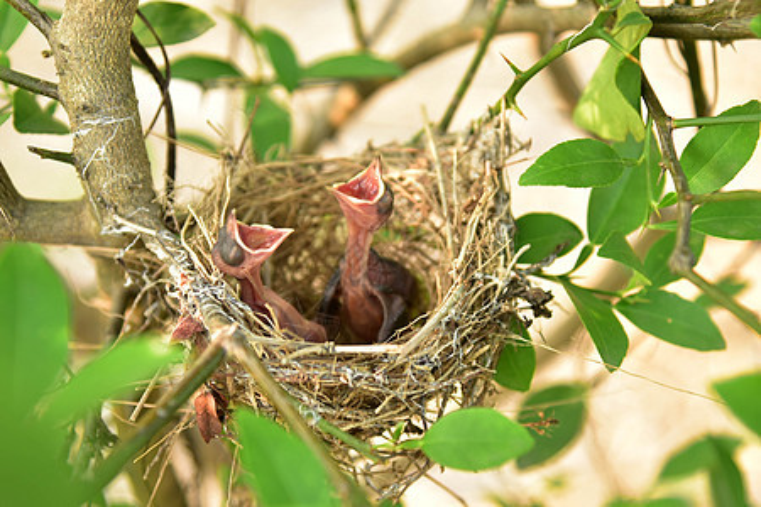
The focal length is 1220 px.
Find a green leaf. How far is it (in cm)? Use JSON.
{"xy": [110, 377], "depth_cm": 29.9}
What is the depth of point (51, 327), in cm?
31.3
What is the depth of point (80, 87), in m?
0.438
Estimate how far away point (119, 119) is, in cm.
44.6
